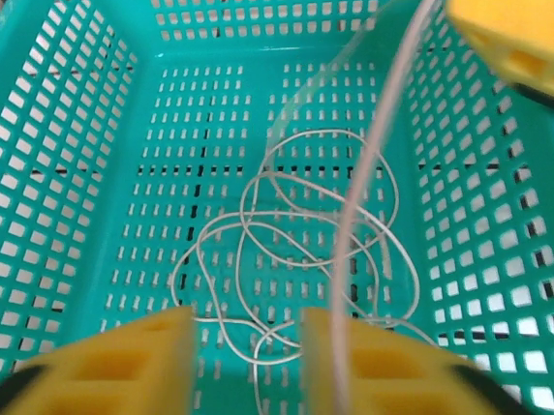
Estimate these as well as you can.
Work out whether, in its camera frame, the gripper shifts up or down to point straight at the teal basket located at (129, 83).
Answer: up
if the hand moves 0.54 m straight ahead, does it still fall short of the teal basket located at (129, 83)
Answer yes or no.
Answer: no
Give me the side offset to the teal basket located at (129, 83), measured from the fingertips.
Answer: left: 0.090 m
